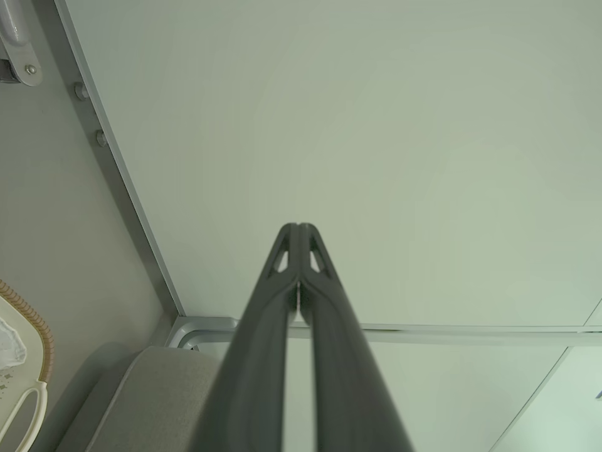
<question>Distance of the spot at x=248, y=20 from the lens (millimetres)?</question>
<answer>469 mm</answer>
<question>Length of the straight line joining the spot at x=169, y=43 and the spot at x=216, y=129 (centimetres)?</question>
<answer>15.9 cm</answer>
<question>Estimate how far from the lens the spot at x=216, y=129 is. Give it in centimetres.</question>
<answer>57.4 cm</answer>
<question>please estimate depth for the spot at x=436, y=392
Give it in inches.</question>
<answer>38.1 in</answer>
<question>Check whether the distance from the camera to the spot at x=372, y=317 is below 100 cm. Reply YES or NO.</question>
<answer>YES</answer>
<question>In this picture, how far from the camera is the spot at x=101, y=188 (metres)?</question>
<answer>0.668 m</answer>
